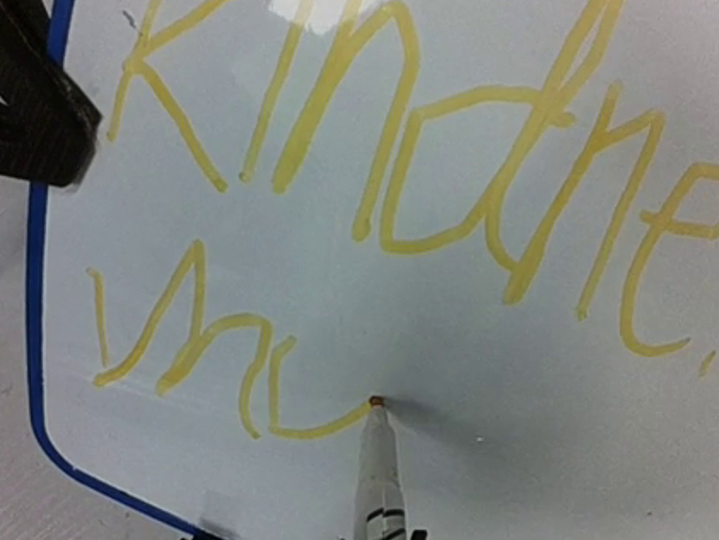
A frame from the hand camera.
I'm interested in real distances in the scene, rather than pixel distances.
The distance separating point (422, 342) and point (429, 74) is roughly 2.3 in.
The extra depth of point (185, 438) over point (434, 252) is 1.5 in.
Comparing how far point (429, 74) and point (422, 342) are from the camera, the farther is point (422, 342).
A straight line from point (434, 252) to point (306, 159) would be 1.3 in long.
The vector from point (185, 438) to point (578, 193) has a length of 4.9 in.
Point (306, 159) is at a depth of 4.7 in.
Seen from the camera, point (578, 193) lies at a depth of 4.4 in.
